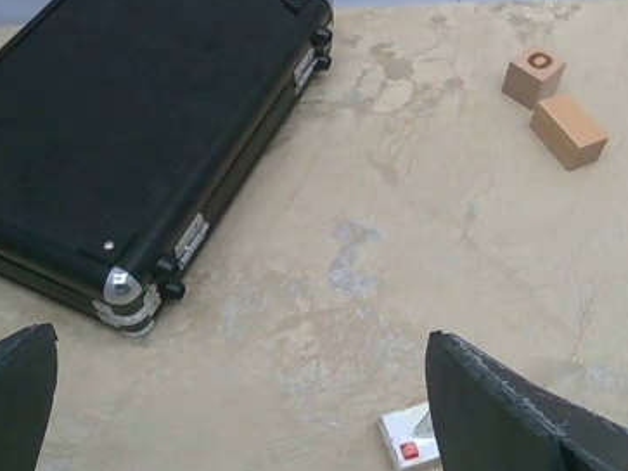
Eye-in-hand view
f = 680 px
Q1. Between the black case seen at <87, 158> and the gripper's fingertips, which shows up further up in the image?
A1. the black case seen at <87, 158>

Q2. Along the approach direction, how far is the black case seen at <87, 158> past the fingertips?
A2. 238 mm

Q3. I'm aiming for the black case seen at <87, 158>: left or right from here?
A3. left

